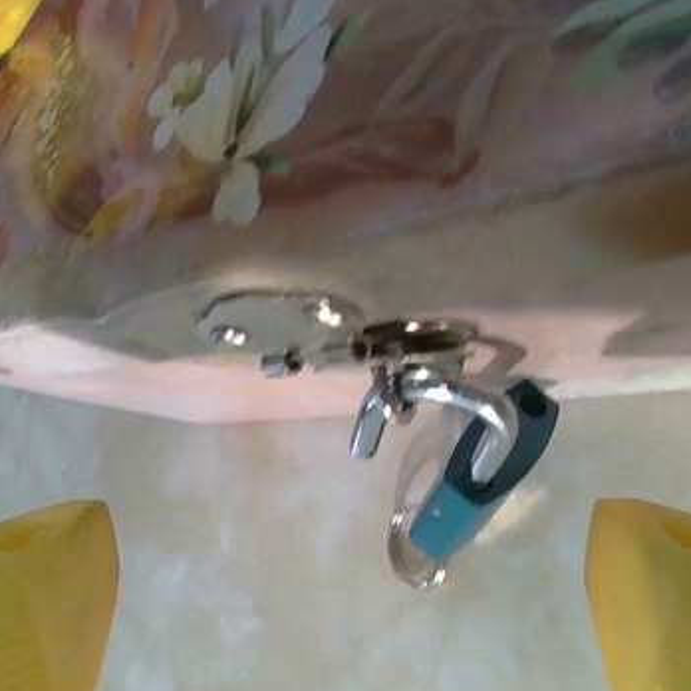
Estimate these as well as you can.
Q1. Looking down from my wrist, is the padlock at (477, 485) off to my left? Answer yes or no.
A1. no

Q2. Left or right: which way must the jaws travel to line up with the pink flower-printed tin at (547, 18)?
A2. right

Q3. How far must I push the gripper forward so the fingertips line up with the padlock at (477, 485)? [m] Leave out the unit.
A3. 0.018

